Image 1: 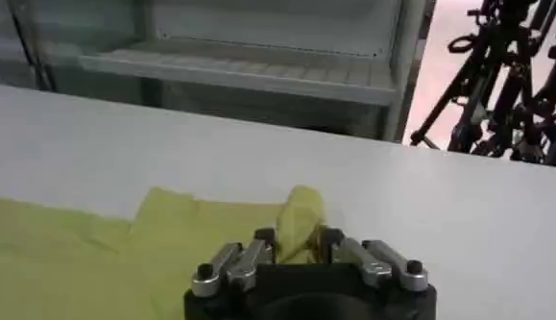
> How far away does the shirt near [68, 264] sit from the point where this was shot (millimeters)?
199 millimetres
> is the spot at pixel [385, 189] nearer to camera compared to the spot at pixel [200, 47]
yep
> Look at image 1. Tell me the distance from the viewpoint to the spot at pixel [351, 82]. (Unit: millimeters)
819 millimetres
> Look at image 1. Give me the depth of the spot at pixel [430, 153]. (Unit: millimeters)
346 millimetres
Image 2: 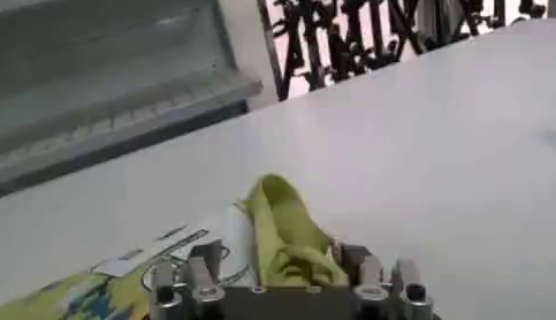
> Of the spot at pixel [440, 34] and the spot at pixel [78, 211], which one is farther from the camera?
the spot at pixel [440, 34]
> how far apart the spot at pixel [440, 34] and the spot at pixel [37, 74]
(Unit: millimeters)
1407 millimetres
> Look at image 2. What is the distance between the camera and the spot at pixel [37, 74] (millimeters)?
1147 millimetres
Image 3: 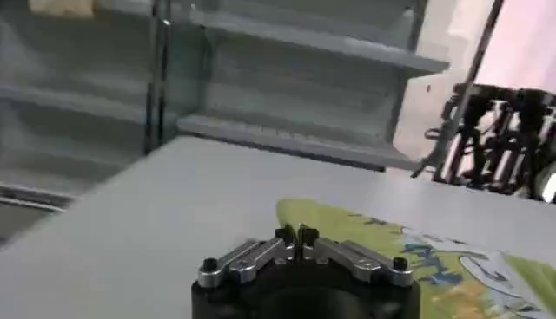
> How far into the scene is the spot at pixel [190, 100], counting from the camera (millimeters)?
1156 millimetres
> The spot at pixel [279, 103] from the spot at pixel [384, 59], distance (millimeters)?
527 millimetres
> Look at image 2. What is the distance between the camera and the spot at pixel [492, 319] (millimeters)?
199 millimetres
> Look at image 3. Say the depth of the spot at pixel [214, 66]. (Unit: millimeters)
1312 millimetres
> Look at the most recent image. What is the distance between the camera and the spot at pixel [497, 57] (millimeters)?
1514 millimetres
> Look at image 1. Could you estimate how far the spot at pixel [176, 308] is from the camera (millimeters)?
173 millimetres
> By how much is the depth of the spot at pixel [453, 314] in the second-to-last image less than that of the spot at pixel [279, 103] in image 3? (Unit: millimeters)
1150 millimetres
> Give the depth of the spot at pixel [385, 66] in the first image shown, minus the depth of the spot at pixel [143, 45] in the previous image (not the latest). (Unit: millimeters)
-261 millimetres
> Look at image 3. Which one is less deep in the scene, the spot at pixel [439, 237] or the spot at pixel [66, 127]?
the spot at pixel [439, 237]
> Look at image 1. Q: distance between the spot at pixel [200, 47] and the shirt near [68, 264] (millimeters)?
1026 millimetres
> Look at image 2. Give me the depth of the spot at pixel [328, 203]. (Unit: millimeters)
328 millimetres
